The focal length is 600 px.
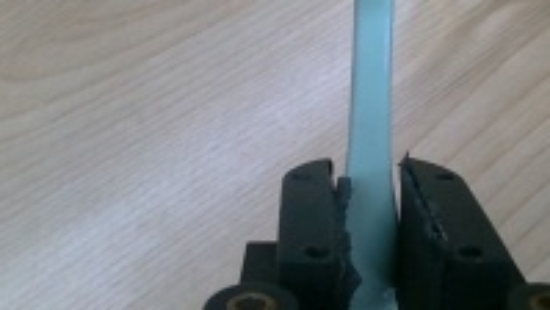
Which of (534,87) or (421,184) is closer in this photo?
(421,184)

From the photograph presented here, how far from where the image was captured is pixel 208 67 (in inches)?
8.05

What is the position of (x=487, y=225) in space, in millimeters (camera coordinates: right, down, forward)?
(30, 10, 83)

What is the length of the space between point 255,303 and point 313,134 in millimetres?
130

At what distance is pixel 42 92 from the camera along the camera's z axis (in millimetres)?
203

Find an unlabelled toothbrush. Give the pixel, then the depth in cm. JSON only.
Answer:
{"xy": [371, 53], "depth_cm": 10.7}

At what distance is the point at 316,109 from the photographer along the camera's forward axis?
202 mm

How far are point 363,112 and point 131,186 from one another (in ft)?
0.36

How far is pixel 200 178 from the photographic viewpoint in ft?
0.65

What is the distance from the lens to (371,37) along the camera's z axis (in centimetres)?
10.6

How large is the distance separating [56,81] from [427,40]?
12.6 cm

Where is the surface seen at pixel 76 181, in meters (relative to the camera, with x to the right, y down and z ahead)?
(-0.064, 0.009, 0.198)

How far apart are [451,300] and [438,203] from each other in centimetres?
1.8

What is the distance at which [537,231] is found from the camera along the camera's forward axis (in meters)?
0.20

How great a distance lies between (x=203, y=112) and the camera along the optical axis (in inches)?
7.95

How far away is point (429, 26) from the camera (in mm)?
207

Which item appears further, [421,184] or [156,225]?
[156,225]
